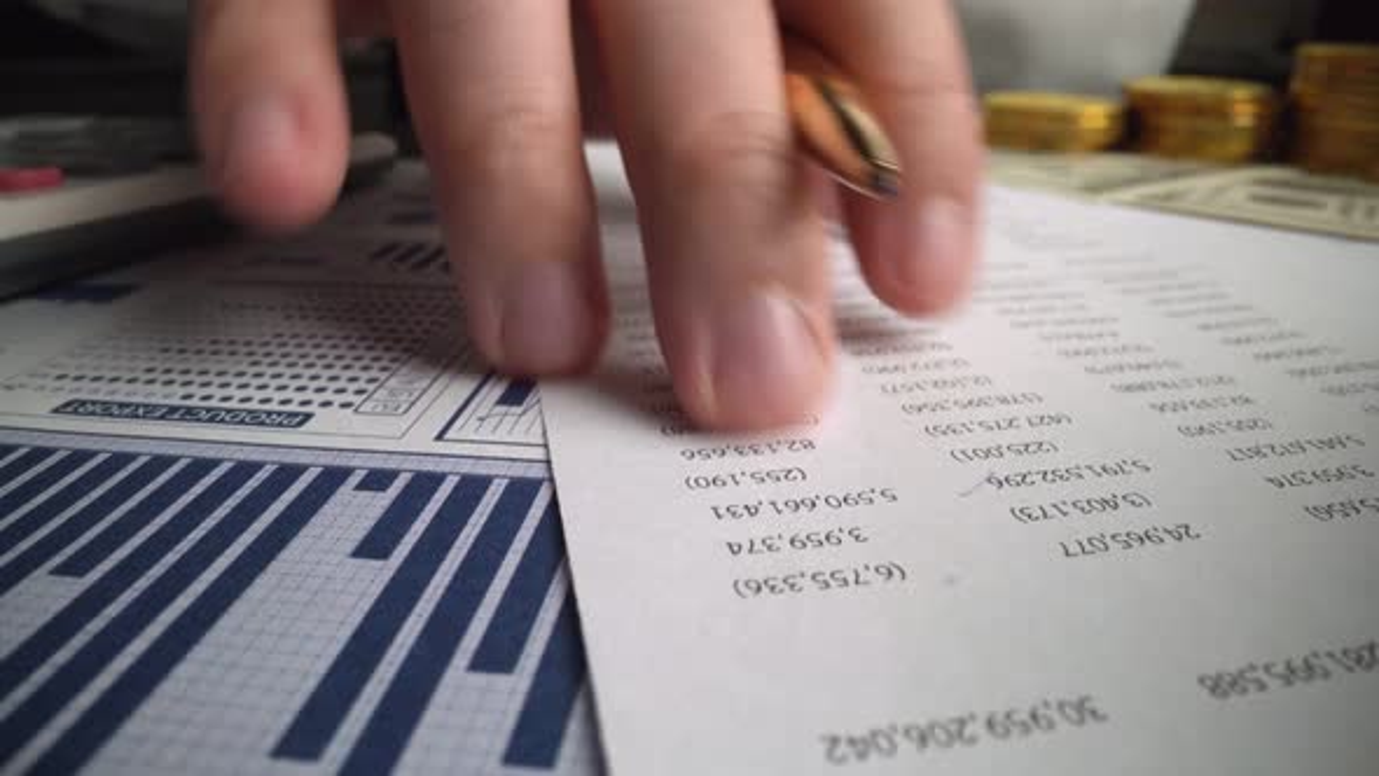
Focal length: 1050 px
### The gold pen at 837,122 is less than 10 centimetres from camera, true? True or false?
False.

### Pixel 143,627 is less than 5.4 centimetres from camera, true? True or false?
False.

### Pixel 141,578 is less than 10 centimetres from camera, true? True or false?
False.

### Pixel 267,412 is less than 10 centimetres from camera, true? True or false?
False.

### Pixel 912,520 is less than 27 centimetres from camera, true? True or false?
True.

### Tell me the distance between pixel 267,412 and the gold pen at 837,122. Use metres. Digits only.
0.101

